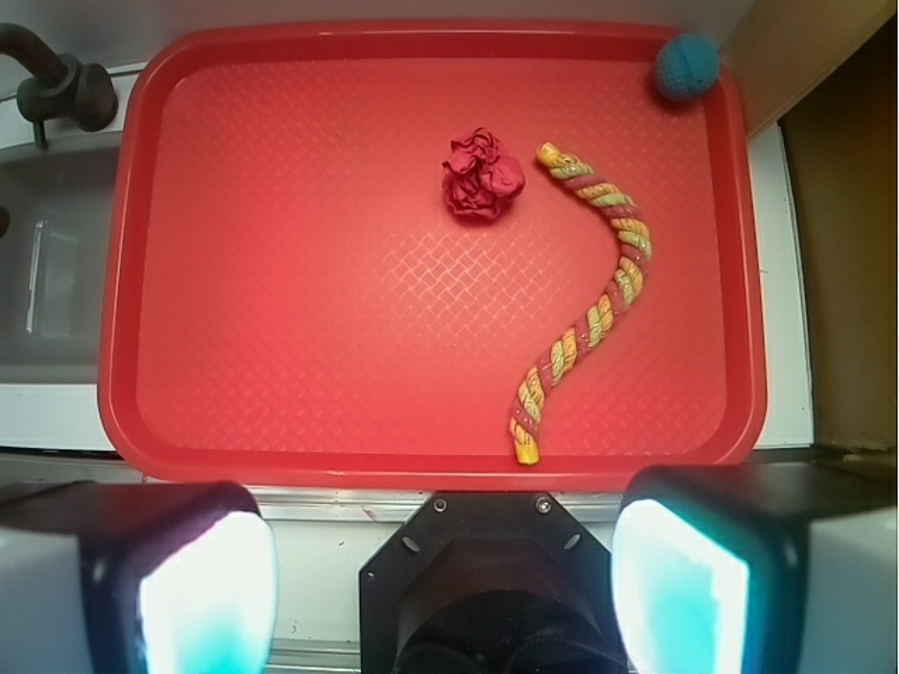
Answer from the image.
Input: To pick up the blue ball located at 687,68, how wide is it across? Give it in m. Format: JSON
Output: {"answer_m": 0.04}
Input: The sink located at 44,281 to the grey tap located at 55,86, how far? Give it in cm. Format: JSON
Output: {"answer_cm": 13}
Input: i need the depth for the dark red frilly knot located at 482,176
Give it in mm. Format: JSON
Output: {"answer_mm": 258}
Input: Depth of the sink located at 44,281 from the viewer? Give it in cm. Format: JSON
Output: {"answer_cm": 29}
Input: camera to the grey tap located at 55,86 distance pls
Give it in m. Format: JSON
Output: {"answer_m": 0.27}
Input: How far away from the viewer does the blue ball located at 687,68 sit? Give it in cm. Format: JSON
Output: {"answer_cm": 27}
